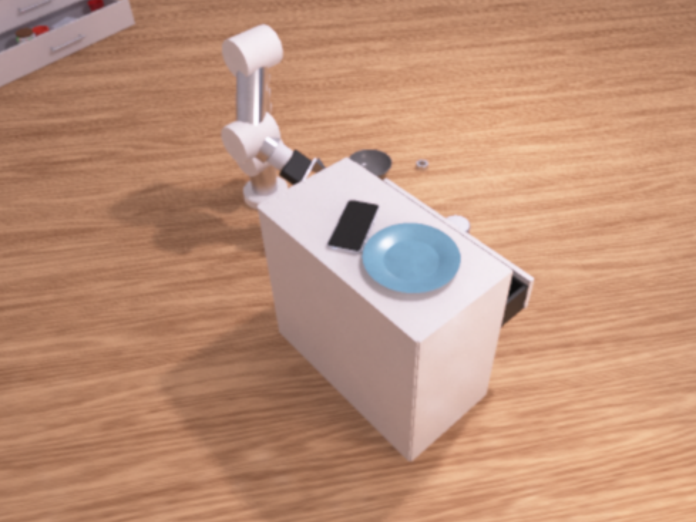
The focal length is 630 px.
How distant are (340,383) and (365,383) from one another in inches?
5.28

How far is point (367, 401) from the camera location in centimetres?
143.9

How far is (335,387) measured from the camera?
1.56m

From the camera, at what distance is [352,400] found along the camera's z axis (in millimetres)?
1515

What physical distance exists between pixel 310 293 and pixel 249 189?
0.77 meters

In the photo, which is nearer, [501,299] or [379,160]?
[501,299]

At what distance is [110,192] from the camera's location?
2.12 metres

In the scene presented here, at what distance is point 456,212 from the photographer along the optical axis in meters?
2.00

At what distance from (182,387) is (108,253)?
56.2 cm

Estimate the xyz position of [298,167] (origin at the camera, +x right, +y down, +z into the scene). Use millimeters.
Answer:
(-139, -262, 1762)

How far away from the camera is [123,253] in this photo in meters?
1.92

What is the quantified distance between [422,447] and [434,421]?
77mm

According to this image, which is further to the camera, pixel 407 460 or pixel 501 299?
pixel 407 460

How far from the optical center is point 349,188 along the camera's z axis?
141.0 cm

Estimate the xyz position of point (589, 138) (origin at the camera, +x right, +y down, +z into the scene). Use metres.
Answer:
(0.879, -0.445, 2.250)

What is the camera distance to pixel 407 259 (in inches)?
49.02

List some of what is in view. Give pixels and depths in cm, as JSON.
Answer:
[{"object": "bowl", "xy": [373, 161], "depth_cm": 217.0}, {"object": "phone", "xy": [353, 226], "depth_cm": 131.0}, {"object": "plate", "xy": [412, 258], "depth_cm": 124.7}]

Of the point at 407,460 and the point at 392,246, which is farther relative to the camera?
the point at 407,460
